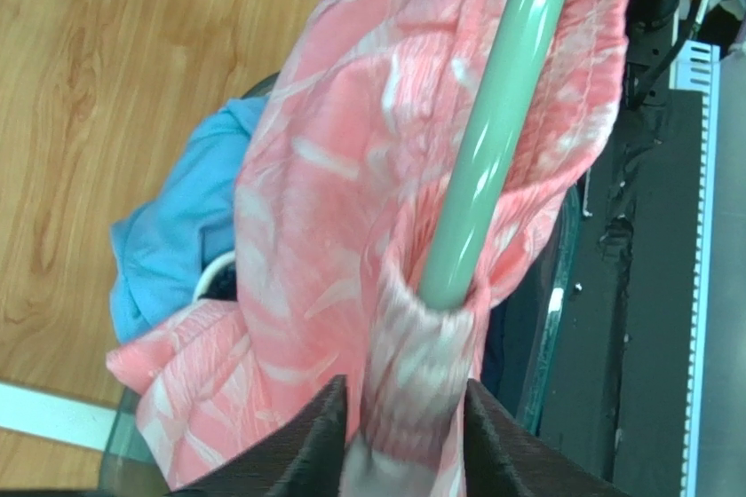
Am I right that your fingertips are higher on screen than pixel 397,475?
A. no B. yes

B. yes

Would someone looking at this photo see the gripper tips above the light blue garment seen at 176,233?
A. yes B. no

B. no

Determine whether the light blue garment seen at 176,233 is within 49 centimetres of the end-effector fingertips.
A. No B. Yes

B. Yes

